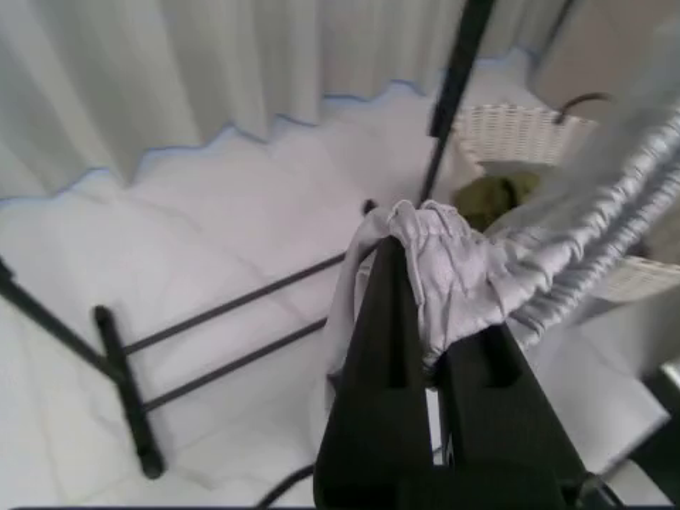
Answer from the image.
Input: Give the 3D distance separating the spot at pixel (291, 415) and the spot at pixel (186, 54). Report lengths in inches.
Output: About 34.9 in apart.
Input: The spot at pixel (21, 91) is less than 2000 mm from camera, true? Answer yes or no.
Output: yes
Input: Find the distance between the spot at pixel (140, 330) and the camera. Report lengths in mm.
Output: About 1088 mm.
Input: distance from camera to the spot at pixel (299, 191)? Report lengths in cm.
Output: Around 133.7 cm.
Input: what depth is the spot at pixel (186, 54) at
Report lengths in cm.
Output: I'd estimate 114.3 cm.
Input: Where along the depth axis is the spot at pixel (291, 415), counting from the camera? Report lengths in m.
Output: About 1.002 m.
